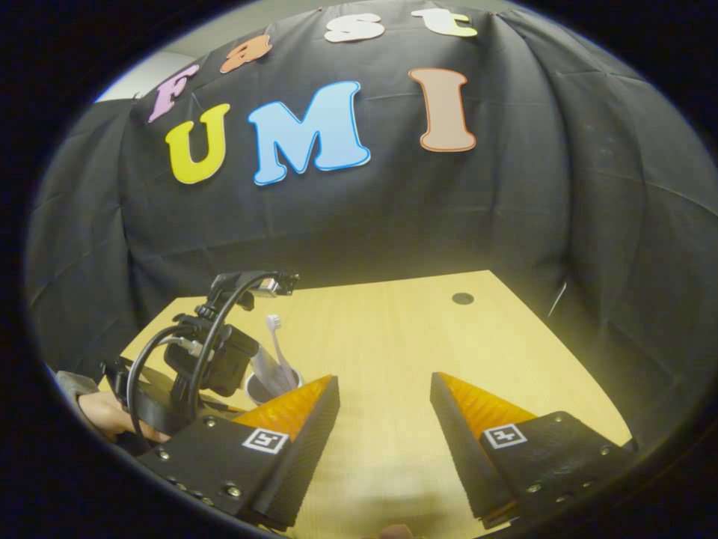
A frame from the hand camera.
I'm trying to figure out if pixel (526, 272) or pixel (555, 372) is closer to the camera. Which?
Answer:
pixel (555, 372)
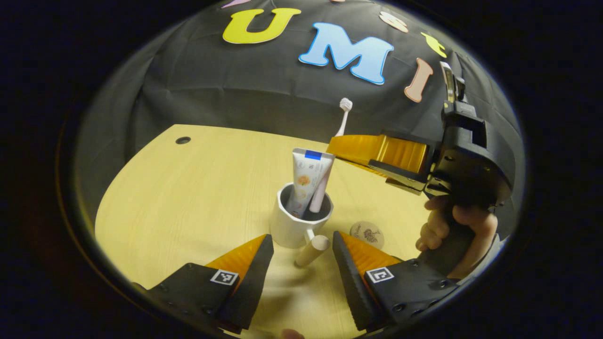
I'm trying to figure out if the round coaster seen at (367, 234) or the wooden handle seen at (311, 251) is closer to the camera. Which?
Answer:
the wooden handle
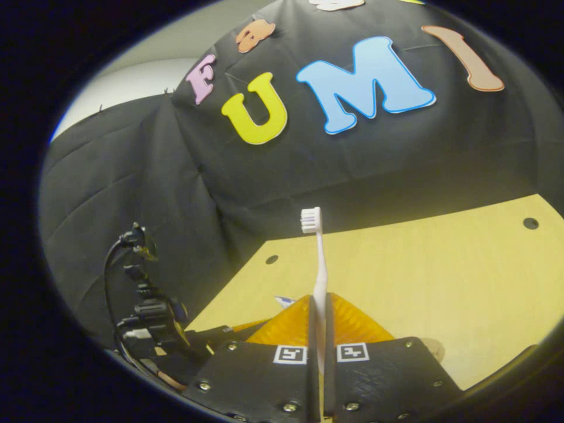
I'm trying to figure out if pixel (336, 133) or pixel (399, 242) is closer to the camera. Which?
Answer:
pixel (399, 242)
